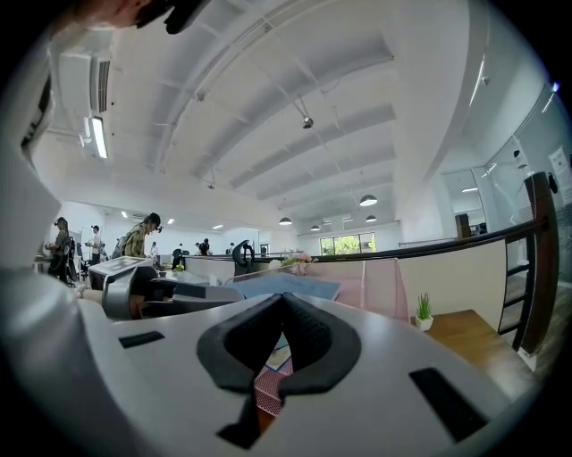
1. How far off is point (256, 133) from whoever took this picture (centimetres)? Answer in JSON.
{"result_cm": 270.6}
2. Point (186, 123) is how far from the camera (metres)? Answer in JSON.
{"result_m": 1.977}
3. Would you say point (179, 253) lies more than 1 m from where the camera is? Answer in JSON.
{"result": true}
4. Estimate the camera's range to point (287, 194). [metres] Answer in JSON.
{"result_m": 5.397}
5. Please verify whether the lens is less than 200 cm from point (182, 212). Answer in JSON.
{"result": false}
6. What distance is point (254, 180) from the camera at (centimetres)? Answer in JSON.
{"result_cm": 474.7}
